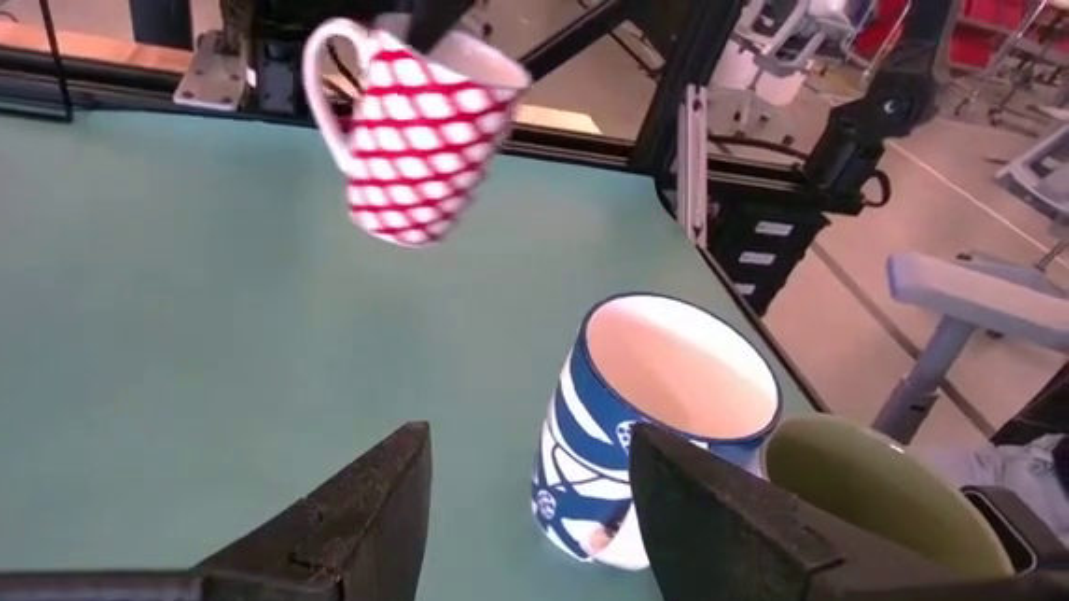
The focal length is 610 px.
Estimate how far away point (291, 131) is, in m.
0.525
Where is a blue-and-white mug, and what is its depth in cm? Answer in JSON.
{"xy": [665, 370], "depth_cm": 26.7}
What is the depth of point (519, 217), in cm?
50.7
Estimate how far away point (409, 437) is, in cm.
9.9
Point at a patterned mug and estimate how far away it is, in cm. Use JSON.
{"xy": [437, 105], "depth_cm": 27.7}
